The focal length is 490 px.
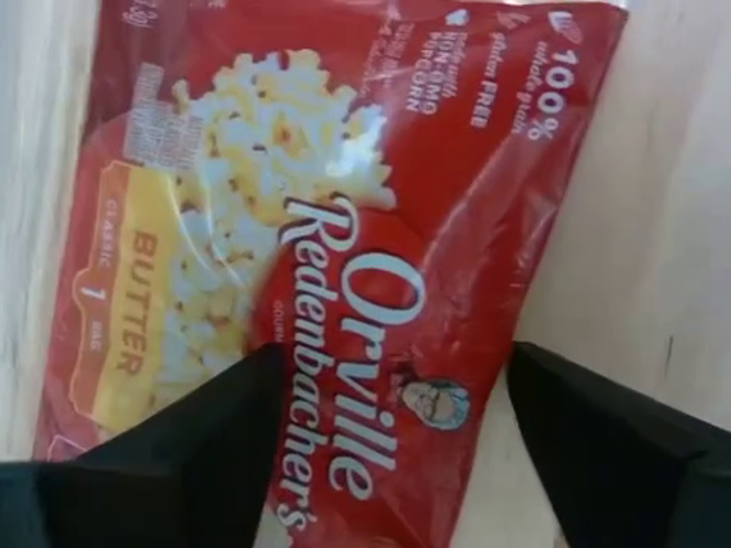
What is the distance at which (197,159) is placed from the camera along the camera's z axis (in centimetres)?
10.6

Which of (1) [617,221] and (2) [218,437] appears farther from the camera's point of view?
(1) [617,221]

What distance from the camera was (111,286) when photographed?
0.115 meters

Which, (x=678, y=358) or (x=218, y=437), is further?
(x=678, y=358)

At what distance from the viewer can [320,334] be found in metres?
0.101

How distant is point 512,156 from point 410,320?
0.036 m

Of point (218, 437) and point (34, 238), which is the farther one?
point (34, 238)

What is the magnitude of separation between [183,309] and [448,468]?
67 millimetres

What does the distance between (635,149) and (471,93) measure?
4.0cm

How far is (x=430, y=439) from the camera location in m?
0.101

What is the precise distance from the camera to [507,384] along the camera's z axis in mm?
108

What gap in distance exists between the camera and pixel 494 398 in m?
0.114

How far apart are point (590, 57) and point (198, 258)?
8.7 centimetres

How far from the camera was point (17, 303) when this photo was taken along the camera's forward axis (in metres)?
0.131

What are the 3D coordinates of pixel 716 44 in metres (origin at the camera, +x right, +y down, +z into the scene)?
(0.070, -0.046, 0.100)

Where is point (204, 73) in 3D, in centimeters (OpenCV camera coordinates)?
(-3.5, -4.3, 10.5)

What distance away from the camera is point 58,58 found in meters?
0.121
